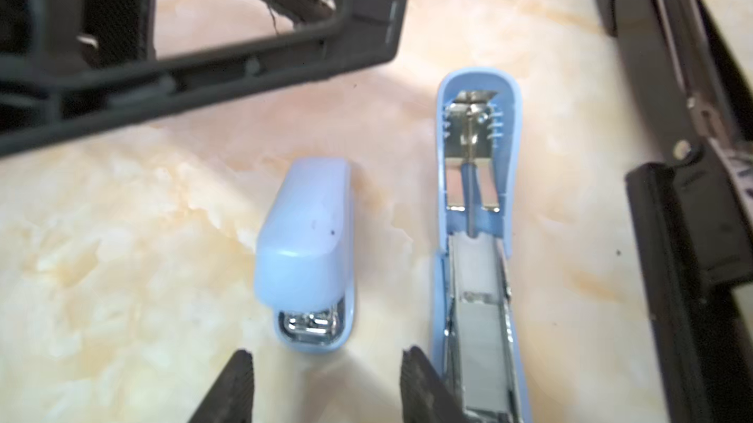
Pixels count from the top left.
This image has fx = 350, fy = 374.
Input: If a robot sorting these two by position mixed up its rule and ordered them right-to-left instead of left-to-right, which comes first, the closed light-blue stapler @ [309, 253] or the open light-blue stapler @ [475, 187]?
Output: The open light-blue stapler
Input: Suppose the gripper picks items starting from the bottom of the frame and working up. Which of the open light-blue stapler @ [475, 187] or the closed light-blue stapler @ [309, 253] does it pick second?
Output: The open light-blue stapler
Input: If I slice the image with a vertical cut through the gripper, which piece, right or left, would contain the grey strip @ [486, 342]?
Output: Right
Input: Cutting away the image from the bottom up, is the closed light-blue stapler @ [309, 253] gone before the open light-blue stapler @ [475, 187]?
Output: Yes
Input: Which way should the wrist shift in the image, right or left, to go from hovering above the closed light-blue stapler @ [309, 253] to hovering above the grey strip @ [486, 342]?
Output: Right
